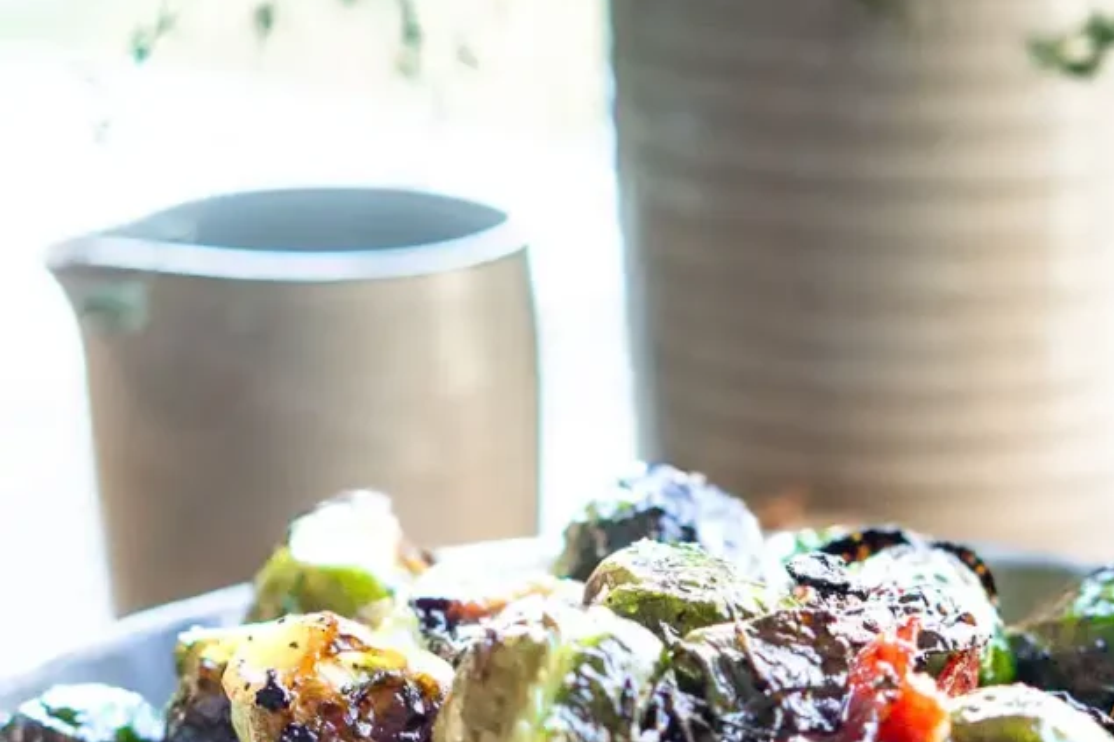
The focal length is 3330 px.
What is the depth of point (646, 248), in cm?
71.1
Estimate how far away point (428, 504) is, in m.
0.63
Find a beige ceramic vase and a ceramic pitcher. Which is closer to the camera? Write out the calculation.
Beige ceramic vase: at (907, 234), depth ~ 67.4 cm
Ceramic pitcher: at (302, 374), depth ~ 60.6 cm
Compare the depths: 60.6 < 67.4
Closer to the camera: ceramic pitcher
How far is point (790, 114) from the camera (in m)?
0.67
